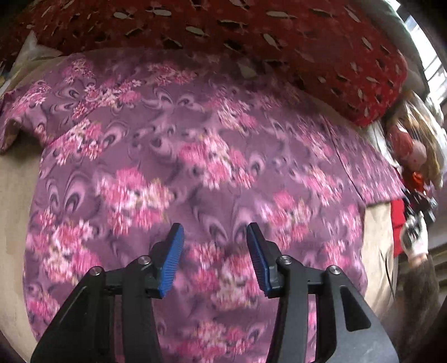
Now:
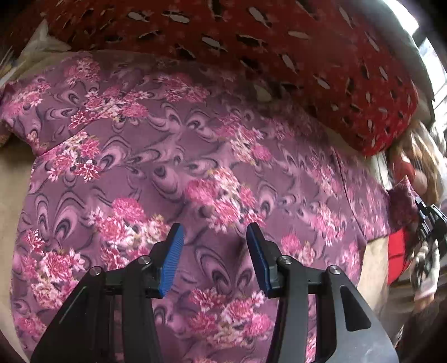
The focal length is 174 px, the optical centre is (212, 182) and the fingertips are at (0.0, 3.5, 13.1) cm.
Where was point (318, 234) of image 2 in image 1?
[312, 193]
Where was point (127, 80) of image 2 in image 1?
[120, 73]
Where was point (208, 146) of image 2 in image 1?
[197, 118]
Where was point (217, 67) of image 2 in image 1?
[202, 52]
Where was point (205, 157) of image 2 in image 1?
[195, 127]
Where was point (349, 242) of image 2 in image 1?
[348, 204]
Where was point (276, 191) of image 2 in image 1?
[265, 154]
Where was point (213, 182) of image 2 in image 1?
[203, 146]
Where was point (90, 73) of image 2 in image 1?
[85, 71]
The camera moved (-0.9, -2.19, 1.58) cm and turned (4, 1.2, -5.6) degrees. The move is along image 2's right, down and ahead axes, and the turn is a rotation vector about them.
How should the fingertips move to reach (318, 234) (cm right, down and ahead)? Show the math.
Match in image 1: (312, 193)
Lens distortion: too large to triangulate
Depth ≈ 17.1 cm
Right of the camera ≈ 12.5 cm
Down from the camera ≈ 6.1 cm
From the fingertips = (right, down, depth) − fingertips = (12.5, 6.1, 17.1) − (0.0, 3.5, 13.1) = (12.5, 2.6, 4.0) cm
Between the fingers? no
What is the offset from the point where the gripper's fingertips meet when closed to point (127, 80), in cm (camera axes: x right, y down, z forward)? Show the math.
Match in image 1: (120, 73)
Lens distortion: too large to triangulate
Depth ≈ 16.3 cm
Right of the camera ≈ -10.3 cm
Down from the camera ≈ -12.3 cm
From the fingertips = (right, down, depth) − fingertips = (-10.3, -12.3, 16.3) − (0.0, 3.5, 13.1) = (-10.3, -15.8, 3.2) cm
Between the fingers? no
